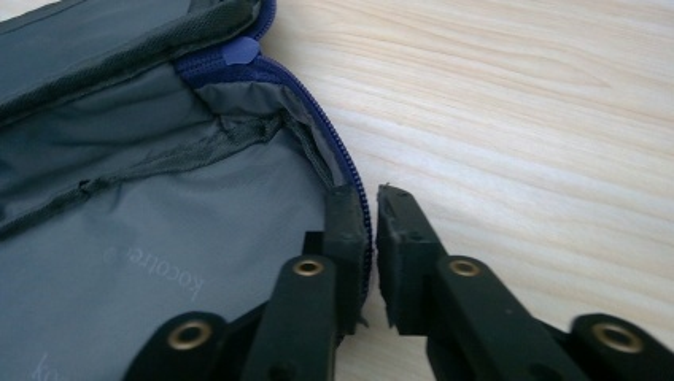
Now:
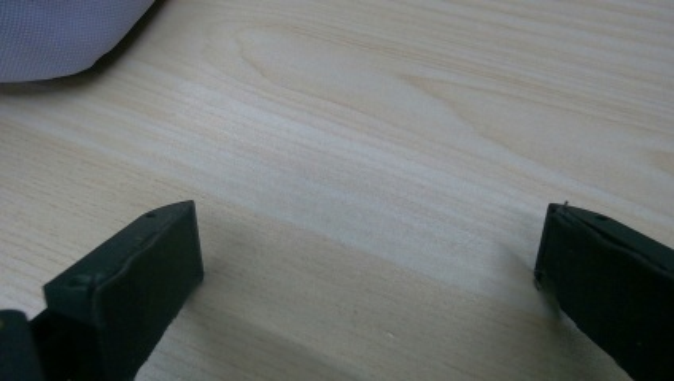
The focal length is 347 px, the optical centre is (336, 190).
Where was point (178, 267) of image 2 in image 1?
on the gripper
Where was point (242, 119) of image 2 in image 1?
out of view
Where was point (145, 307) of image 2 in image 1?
on the gripper
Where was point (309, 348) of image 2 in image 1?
out of view
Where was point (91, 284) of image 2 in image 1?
on the gripper
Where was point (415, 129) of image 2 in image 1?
out of view
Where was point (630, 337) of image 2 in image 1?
on the gripper
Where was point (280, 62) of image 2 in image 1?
out of view
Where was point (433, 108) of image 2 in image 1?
out of view
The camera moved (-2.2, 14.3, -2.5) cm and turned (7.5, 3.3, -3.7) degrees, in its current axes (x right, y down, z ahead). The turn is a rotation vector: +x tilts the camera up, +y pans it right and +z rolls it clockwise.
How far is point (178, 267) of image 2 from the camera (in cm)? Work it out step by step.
In image 1: it moves with the camera, so can't triangulate
Estimated depth ~ 7.3 cm
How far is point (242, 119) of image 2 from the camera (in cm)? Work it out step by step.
In image 1: out of view, so can't triangulate
Estimated depth ~ 12.2 cm
